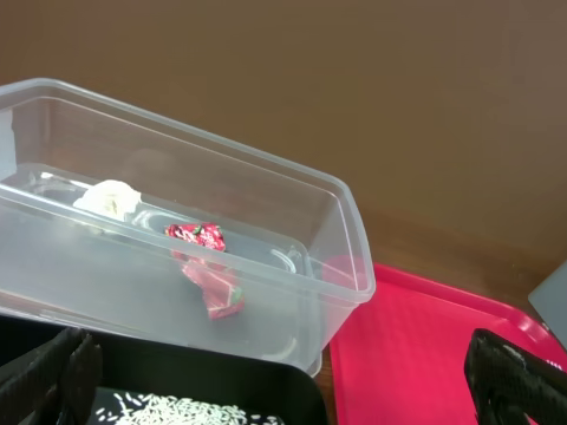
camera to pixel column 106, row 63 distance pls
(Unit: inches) 21.2 in
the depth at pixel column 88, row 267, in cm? 30.5 cm
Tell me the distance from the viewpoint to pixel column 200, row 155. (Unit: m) 0.384 m
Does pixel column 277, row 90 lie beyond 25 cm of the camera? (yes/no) Yes
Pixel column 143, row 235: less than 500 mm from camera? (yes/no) Yes
